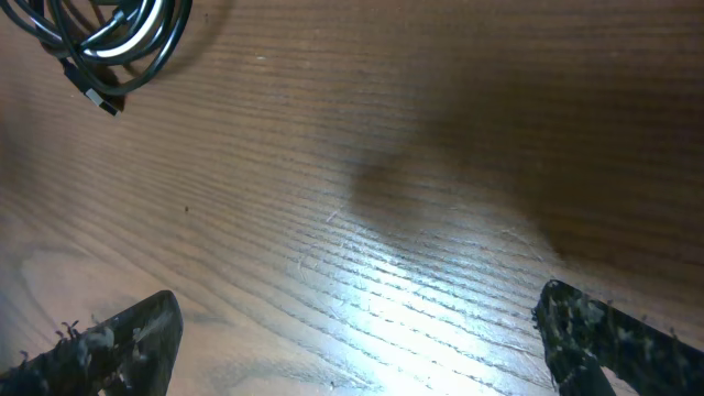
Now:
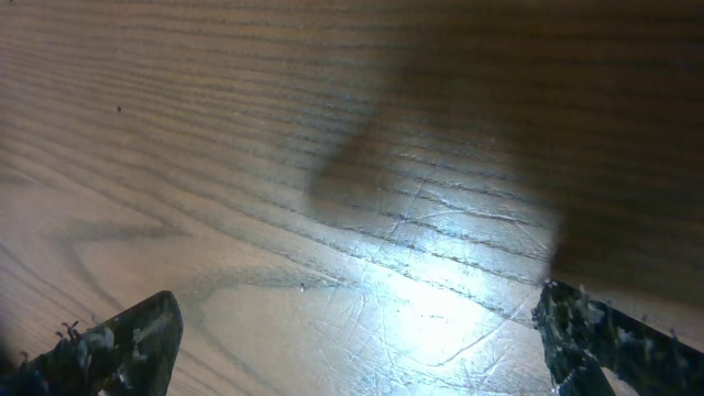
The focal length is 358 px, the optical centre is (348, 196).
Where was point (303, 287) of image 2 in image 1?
[332, 385]
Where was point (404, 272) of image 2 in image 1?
[424, 383]
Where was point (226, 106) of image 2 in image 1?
[283, 223]
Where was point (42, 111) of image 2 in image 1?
[115, 200]
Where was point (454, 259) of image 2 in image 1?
[472, 377]
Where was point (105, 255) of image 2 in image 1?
hidden
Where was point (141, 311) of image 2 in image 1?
on the gripper
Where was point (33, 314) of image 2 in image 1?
hidden
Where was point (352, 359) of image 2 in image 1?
out of view
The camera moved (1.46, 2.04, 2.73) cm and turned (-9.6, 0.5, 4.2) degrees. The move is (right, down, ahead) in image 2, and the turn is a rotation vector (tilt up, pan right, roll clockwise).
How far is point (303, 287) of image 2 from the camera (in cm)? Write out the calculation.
In image 1: (332, 385)
Lens distortion: small
Without the rotation = (332, 385) rotated by (9.6, -0.5, -4.2) degrees = (341, 315)
Parallax in x = 341 - 303 = 38 px
Pixels from centre = 341 - 348 = -7 px
Depth = (focal length * move right - pixels from centre * move ahead) / parallax = (358 * 1.46 - (-7) * 2.73) / 38 = (522.68 - (-19.11)) / 38 = 541.79 / 38 = 14.3 cm
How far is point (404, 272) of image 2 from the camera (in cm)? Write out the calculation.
In image 1: (424, 383)
Lens distortion: small
Without the rotation = (424, 383) rotated by (9.6, -0.5, -4.2) degrees = (426, 307)
Parallax in y = 307 - 272 = 35 px
Pixels from centre = 307 - 196 = 111 px
Depth = (focal length * move down - pixels from centre * move ahead) / parallax = (358 * 2.04 - 111 * 2.73) / 35 = (730.32 - 303.03) / 35 = 427.29 / 35 = 12.2 cm
